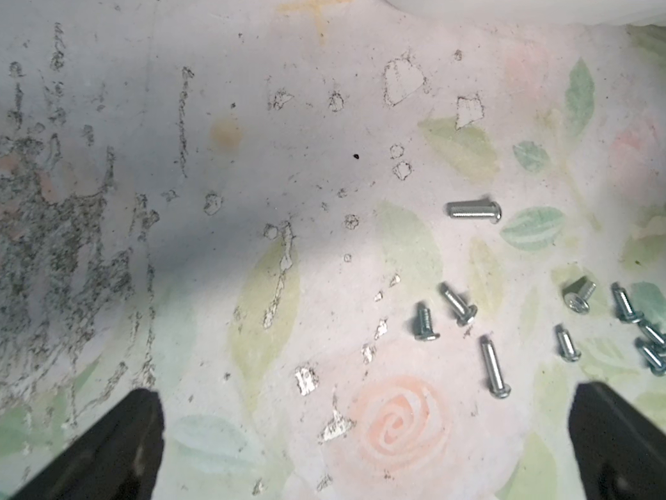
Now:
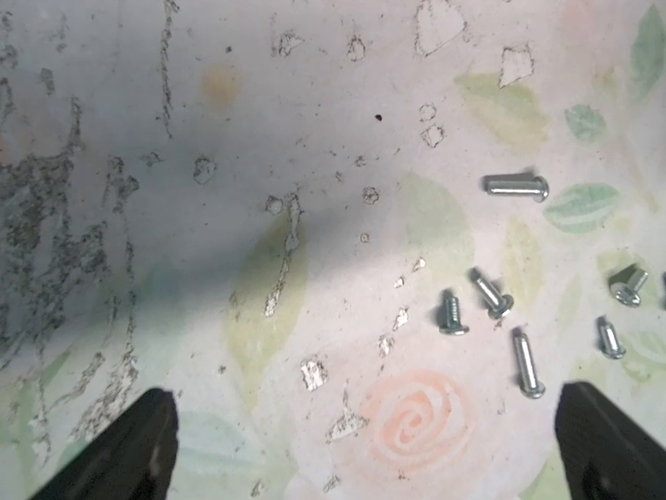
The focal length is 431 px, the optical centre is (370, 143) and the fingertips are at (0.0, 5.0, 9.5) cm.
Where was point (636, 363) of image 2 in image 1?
[594, 367]
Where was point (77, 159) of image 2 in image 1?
[110, 197]
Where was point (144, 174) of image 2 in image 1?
[164, 208]
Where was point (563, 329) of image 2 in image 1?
[525, 336]
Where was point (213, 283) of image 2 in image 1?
[220, 299]
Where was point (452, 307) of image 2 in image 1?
[425, 316]
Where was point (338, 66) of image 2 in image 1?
[321, 116]
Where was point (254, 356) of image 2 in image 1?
[254, 363]
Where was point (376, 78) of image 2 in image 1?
[353, 124]
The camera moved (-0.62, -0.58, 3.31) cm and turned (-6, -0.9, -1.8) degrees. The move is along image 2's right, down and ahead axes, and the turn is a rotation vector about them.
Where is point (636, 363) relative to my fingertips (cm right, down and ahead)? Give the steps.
Match in image 1: (594, 367)
Lens distortion: small
Without the rotation = (594, 367) rotated by (6, 0.9, 1.8) degrees = (586, 321)
Shift in x = 586 - 636 = -50 px
Pixels from centre = 586 - 370 = 216 px
Depth = (focal length · move right - pixels from centre · move ahead) / shift = (431 · (-0.62) - 216 · 3.31) / (-50) = (-267.22 - 714.96) / (-50) = -982.18 / (-50) = 19.6 cm
Right of the camera ≈ 12.2 cm
Down from the camera ≈ 9.3 cm
Offset = (right, down, depth) - fingertips = (12.2, 9.3, 19.6) - (0.0, 5.0, 9.5) = (12.2, 4.3, 10.1) cm
Between the fingers? no
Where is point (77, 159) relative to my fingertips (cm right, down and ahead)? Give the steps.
Match in image 1: (110, 197)
Lens distortion: small
Without the rotation = (110, 197) rotated by (6, 0.9, 1.8) degrees = (120, 143)
Shift in x = 120 - 77 = 43 px
Pixels from centre = 120 - 370 = -250 px
Depth = (focal length · move right - pixels from centre · move ahead) / shift = (431 · (-0.62) - (-250) · 3.31) / 43 = (-267.22 - (-827.5)) / 43 = 560.28 / 43 = 13.0 cm
Right of the camera = (x - centre x) · depth / focal length = (77 - 370) · 13.0 / 431 = -8.8 cm
Down from the camera = (y - centre y) · depth / focal length = (159 - 143) · 13.0 / 431 = 0.5 cm
Offset = (right, down, depth) - fingertips = (-8.8, 0.5, 13.0) - (0.0, 5.0, 9.5) = (-8.8, -4.5, 3.5) cm
Between the fingers? no
